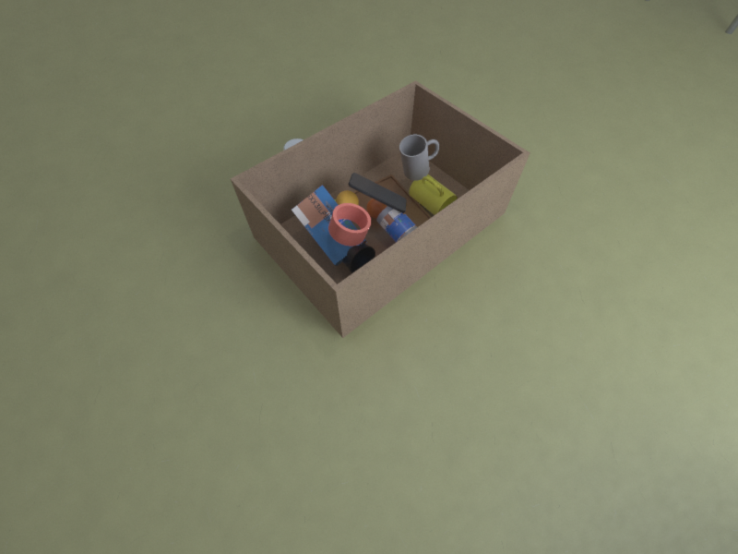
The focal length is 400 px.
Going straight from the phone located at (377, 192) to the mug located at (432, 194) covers 16.9 centimetres.
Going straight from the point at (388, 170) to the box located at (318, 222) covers 37.6 centimetres.
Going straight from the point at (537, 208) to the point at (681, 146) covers 59.6 centimetres.
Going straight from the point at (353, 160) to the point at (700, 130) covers 119.3 centimetres.
